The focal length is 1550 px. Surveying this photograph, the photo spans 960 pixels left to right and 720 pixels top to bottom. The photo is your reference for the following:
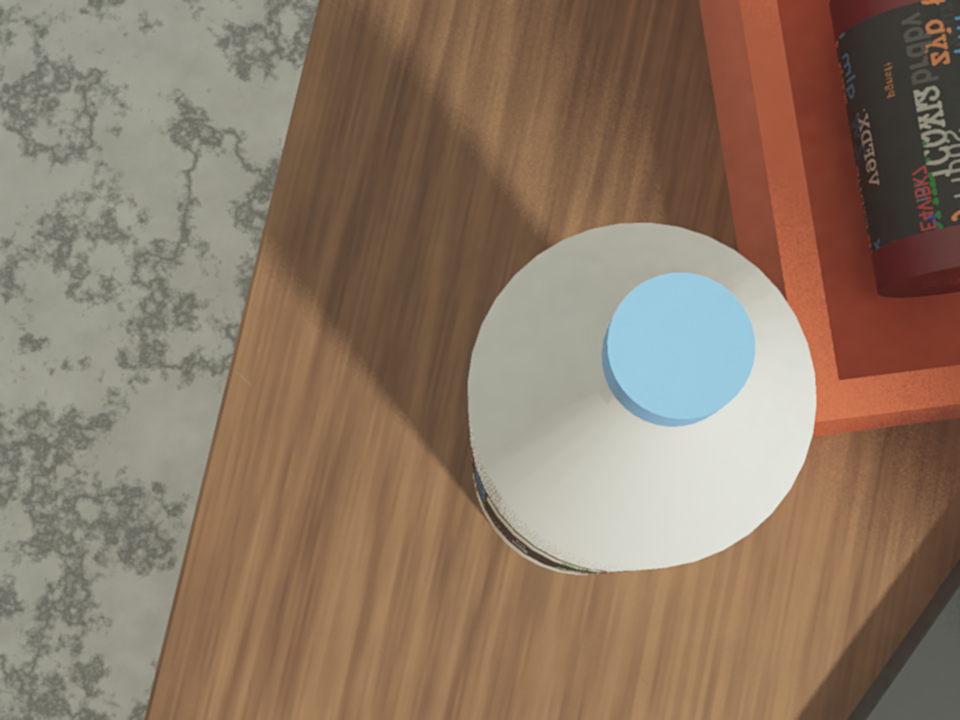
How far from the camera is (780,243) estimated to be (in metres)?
0.559

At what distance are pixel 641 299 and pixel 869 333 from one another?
0.335 meters

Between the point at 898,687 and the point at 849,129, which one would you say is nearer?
the point at 898,687

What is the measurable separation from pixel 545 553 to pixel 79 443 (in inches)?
32.66

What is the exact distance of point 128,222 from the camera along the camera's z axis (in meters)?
1.255

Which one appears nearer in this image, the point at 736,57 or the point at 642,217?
the point at 736,57

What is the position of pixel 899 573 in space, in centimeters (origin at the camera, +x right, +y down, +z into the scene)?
(16.6, 8.5, 61.6)

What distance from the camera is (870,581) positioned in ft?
2.021

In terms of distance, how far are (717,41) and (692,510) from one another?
30.8cm

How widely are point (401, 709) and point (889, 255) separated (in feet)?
0.842

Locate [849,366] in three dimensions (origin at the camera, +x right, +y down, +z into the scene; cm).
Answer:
(14.9, 0.3, 62.5)

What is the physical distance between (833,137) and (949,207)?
83 mm

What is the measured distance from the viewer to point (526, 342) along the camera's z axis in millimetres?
370

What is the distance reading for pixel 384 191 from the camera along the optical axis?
0.639 metres

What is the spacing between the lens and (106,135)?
1.266m

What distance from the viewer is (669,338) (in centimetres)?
31.5

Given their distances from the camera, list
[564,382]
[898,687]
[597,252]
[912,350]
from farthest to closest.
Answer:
1. [912,350]
2. [898,687]
3. [597,252]
4. [564,382]

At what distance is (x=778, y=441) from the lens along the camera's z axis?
37.1cm

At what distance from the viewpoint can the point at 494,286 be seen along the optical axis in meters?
0.633

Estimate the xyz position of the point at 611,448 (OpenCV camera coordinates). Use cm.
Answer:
(2.9, 2.0, 34.7)

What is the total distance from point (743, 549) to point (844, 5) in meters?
0.216

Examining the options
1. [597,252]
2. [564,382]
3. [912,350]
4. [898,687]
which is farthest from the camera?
[912,350]

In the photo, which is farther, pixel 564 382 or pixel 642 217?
pixel 642 217
